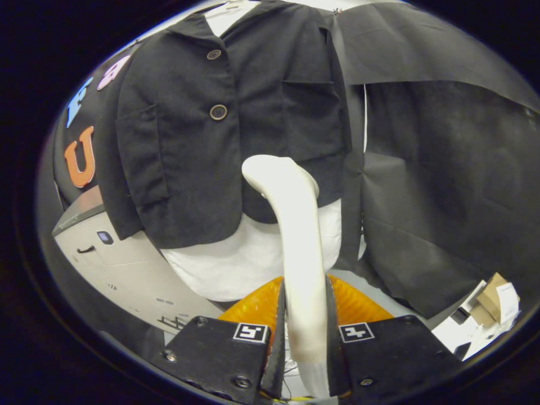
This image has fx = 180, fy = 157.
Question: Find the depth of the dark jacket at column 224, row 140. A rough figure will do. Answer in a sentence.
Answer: In this image, the depth of the dark jacket at column 224, row 140 is roughly 0.22 m.

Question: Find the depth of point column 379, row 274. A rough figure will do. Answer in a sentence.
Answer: In this image, the depth of point column 379, row 274 is roughly 0.87 m.

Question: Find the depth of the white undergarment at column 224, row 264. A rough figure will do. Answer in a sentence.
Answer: In this image, the depth of the white undergarment at column 224, row 264 is roughly 0.30 m.

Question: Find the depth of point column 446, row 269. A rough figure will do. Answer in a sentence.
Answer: In this image, the depth of point column 446, row 269 is roughly 0.48 m.

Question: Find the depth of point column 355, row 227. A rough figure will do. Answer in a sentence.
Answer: In this image, the depth of point column 355, row 227 is roughly 0.92 m.

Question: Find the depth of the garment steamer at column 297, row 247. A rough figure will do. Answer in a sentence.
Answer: In this image, the depth of the garment steamer at column 297, row 247 is roughly 0.13 m.

